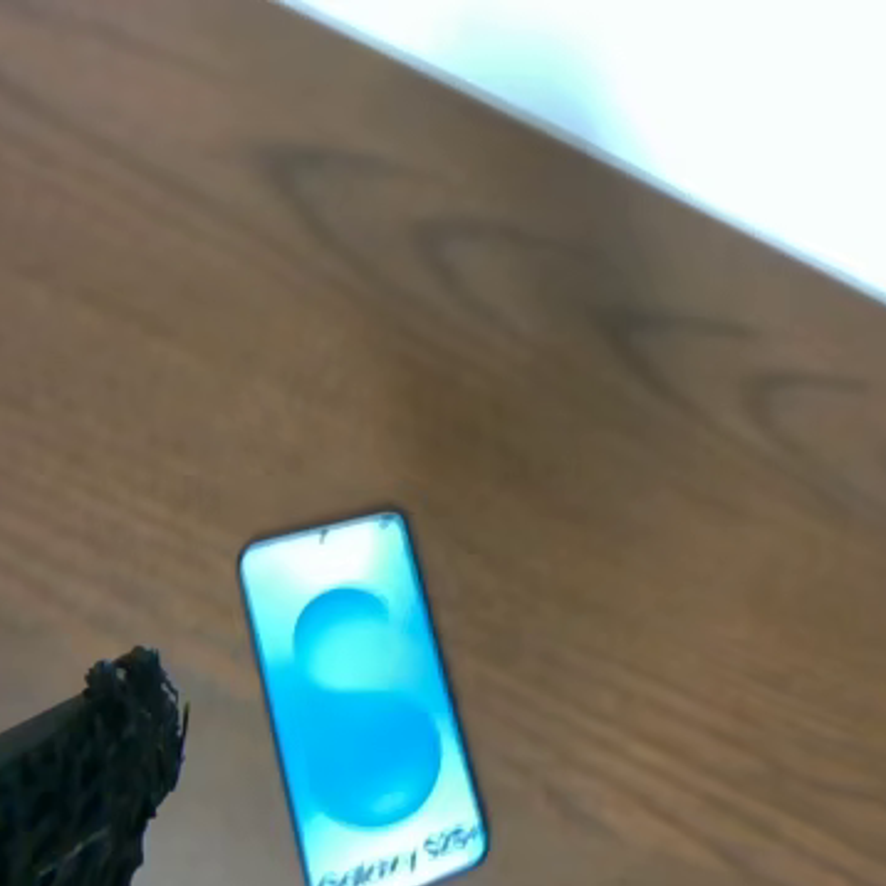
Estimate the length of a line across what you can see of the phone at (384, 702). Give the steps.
Real size ≈ 7.3 cm
Edges: (274, 727), (448, 689)
Size in the image = √((448 - 274)² + (727 - 689)²) = 178 px
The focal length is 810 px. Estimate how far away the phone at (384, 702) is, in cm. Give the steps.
Distance = focal length · real size / size in the image = 810 · 7.3 / 178 = 33.2 cm
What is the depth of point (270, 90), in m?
0.424
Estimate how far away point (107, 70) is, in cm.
39.8
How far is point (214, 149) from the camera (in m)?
0.405
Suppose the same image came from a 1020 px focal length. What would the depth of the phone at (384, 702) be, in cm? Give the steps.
Distance = focal length · real size / size in the image = 1020 · 7.3 / 178 = 41.8 cm
